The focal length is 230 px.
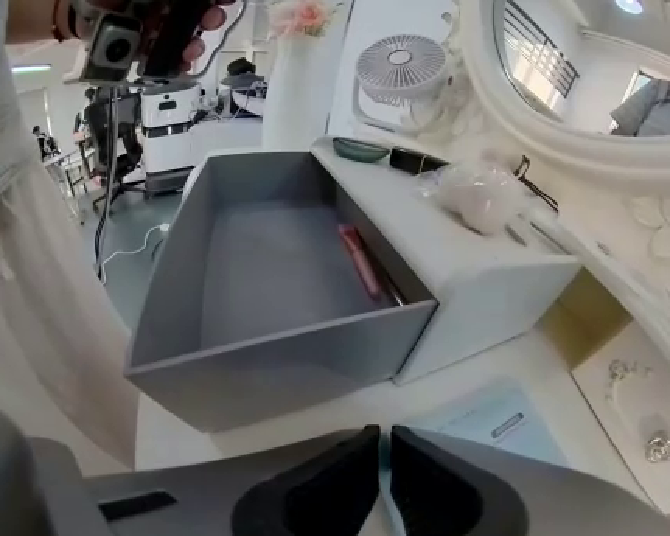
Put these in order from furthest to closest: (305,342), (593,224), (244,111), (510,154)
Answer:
1. (244,111)
2. (510,154)
3. (593,224)
4. (305,342)

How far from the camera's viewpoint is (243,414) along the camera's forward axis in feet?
0.29

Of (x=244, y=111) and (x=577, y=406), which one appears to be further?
(x=244, y=111)

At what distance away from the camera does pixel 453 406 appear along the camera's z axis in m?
0.11

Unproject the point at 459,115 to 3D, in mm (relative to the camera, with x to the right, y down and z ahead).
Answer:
(200, -277, 349)

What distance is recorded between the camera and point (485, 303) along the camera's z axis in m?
0.10

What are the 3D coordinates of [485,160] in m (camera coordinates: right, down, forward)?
(0.180, -0.143, 0.250)

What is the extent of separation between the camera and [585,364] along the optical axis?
111mm

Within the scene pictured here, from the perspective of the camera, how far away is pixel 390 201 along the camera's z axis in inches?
5.91

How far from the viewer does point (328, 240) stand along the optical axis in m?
0.22

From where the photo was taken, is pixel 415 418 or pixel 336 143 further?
pixel 336 143

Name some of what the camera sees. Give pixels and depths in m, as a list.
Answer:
- pink stick (358, 258): 0.189 m

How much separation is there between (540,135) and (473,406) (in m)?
0.33

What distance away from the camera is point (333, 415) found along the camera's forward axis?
10.6 cm

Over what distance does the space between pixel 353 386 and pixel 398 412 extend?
1.20 inches

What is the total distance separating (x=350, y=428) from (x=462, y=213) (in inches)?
5.66

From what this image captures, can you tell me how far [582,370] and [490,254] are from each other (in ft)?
0.47

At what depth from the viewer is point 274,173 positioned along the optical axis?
0.26m
